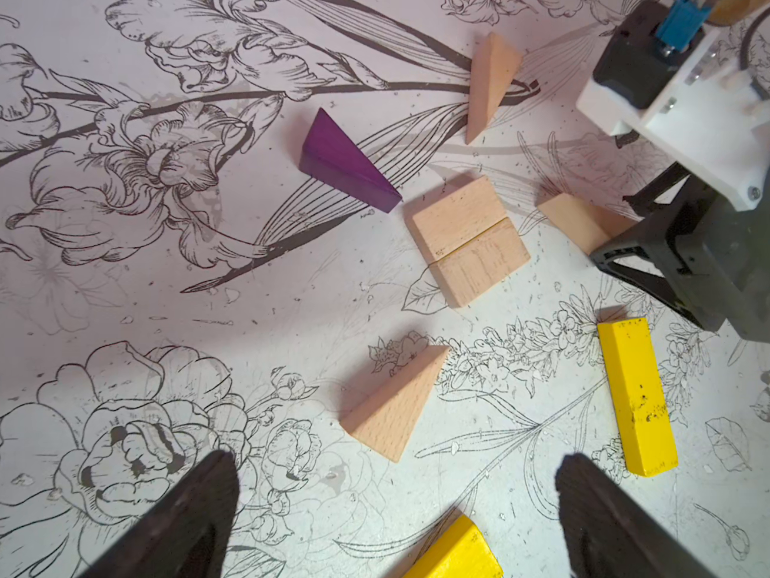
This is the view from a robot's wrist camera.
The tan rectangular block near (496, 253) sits 246 mm from the camera.
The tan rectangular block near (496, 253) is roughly 29 mm across.
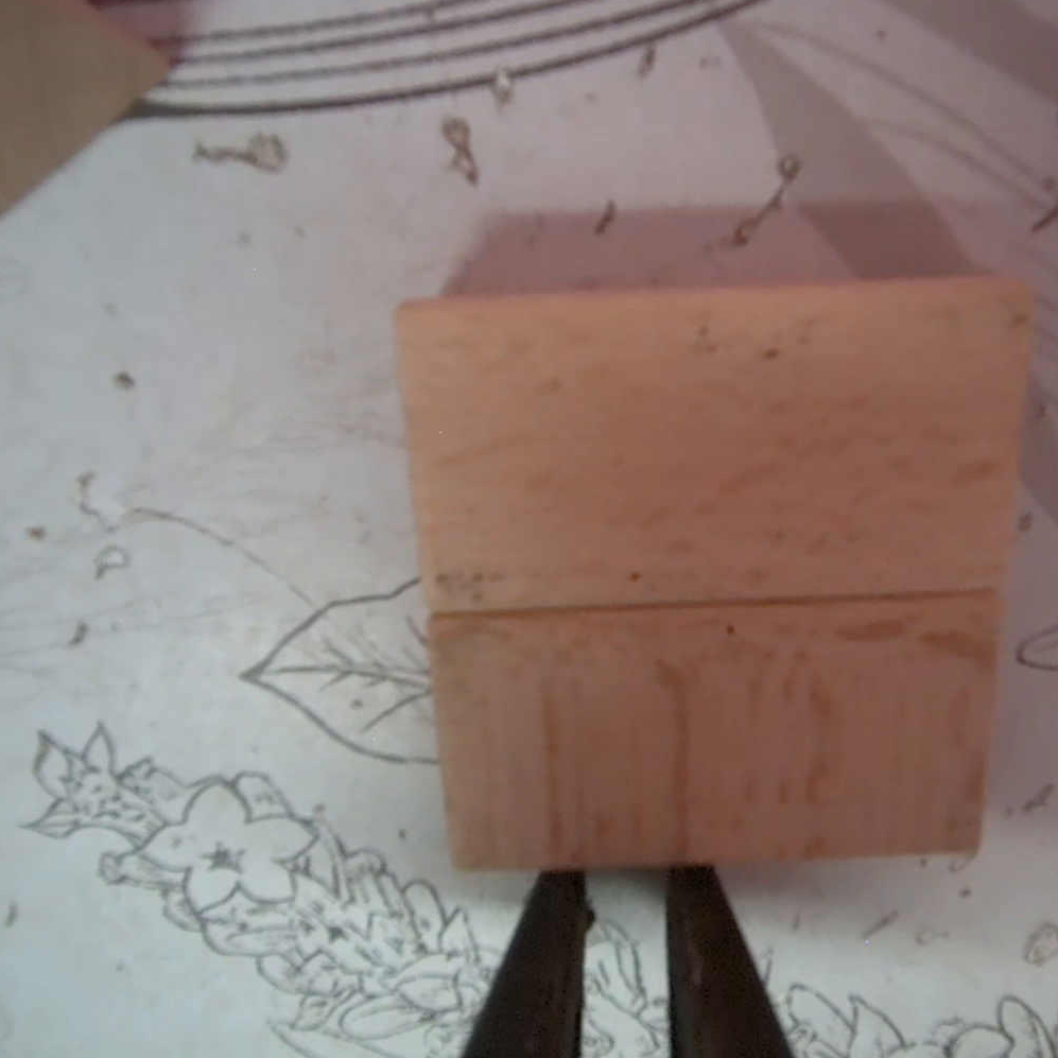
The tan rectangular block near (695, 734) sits 77 mm from the camera.
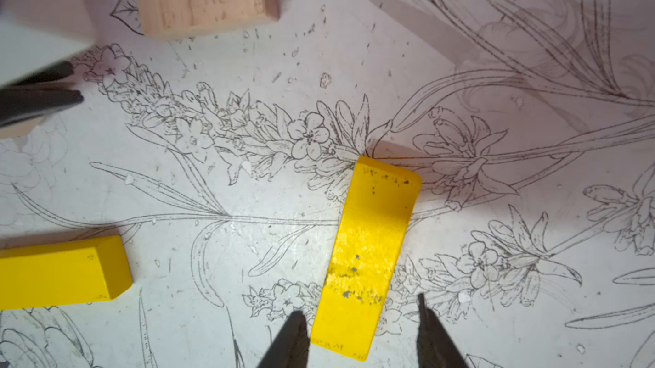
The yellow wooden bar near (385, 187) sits 136 mm from the camera.
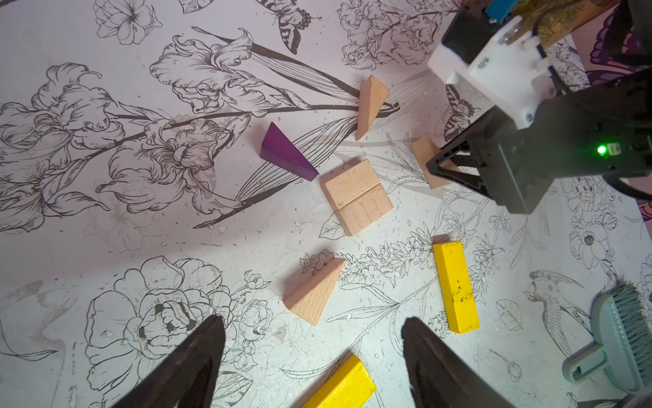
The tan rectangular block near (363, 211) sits 241 mm from the camera.
